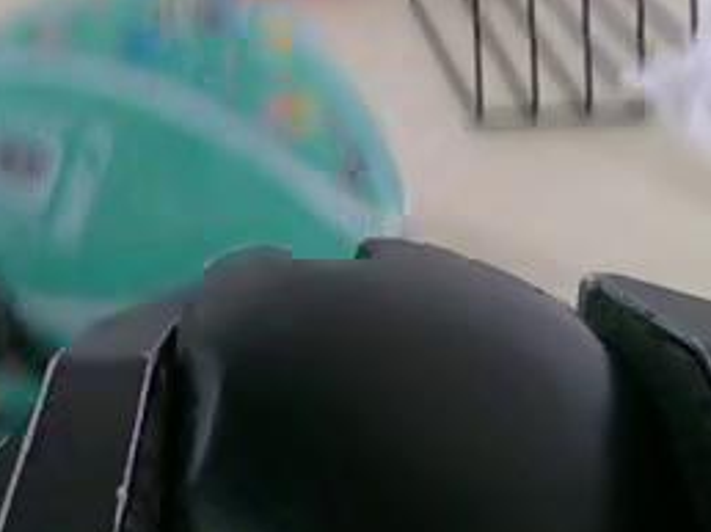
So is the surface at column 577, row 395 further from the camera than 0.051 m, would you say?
yes
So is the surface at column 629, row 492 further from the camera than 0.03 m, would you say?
yes
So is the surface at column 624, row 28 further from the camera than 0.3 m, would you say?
yes
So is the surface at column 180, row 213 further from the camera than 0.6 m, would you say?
no
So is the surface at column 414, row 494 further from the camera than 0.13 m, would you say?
no
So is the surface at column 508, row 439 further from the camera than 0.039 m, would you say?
yes
